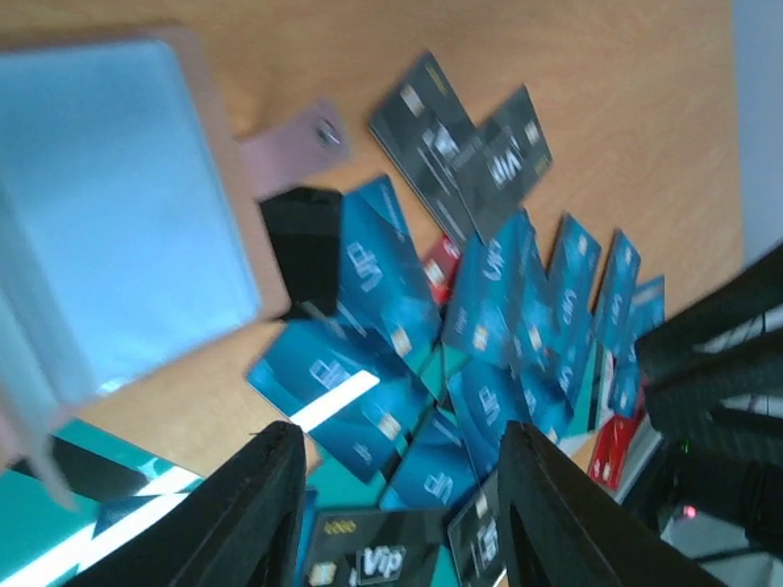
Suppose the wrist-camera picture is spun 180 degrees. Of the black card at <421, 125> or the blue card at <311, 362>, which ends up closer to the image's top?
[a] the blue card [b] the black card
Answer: a
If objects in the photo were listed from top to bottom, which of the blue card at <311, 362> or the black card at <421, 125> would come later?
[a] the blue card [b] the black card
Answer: a
